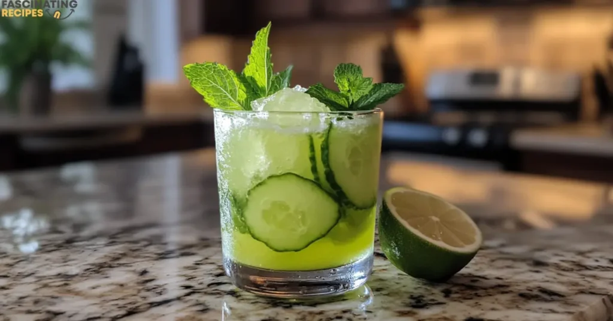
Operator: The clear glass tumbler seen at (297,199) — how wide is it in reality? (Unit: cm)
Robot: about 9.0 centimetres
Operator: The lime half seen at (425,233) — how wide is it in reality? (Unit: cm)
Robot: about 5.4 centimetres
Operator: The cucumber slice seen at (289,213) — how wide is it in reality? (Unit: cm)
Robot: about 4.7 centimetres
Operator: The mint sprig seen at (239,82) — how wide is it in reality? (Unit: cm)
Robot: about 5.0 centimetres
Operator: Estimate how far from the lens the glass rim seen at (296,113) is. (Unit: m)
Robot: about 0.419 metres
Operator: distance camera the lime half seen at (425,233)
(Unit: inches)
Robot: about 18.2 inches
